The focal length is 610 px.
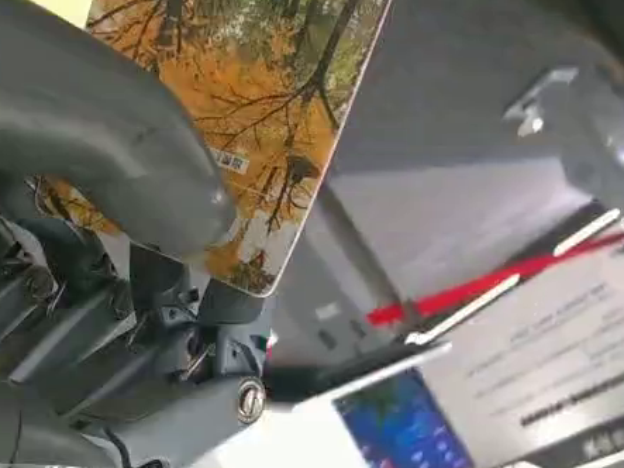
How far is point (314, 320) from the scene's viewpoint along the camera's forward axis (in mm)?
1322

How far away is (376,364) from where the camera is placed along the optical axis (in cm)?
130.5

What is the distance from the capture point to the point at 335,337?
1.31m

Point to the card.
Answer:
[252,82]

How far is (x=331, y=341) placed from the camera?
4.261 ft
